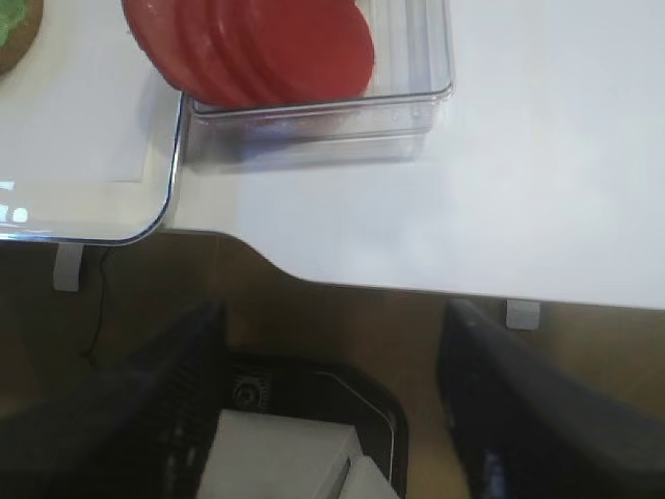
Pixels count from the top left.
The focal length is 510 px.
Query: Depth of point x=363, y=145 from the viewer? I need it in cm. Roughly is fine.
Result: 29 centimetres
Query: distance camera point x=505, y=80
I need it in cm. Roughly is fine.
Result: 28 centimetres
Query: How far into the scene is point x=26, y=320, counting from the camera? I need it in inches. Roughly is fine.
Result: 47 inches
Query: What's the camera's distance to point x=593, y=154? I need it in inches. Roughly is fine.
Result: 11 inches
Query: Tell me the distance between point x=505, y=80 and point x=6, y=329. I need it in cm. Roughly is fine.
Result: 130 centimetres
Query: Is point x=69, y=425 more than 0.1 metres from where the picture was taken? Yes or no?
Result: no
